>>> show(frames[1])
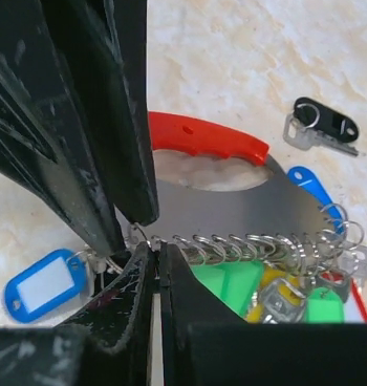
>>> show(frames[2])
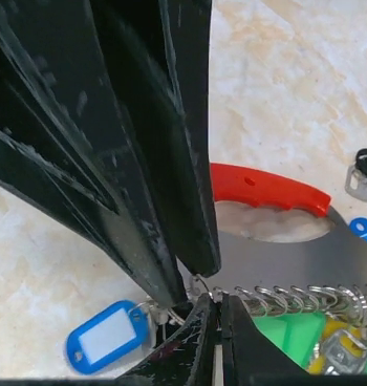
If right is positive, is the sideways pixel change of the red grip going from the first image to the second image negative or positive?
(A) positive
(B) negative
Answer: (A)
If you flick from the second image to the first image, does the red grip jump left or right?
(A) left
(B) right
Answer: (A)
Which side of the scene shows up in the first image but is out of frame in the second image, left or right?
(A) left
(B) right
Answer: (B)
